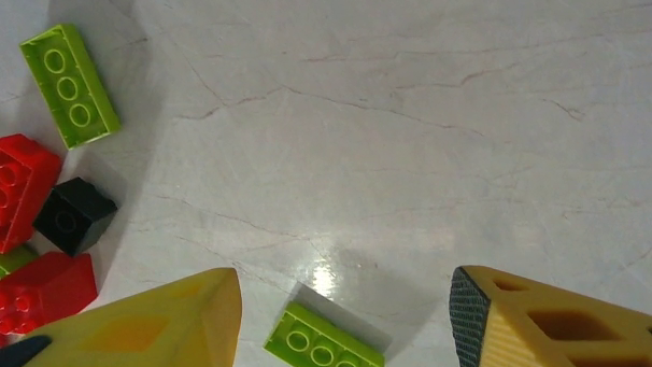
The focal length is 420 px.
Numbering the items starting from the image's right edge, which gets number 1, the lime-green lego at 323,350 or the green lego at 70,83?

the lime-green lego

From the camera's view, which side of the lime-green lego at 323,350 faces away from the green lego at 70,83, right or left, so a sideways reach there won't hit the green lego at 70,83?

right

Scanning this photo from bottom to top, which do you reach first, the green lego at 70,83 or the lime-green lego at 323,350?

the lime-green lego

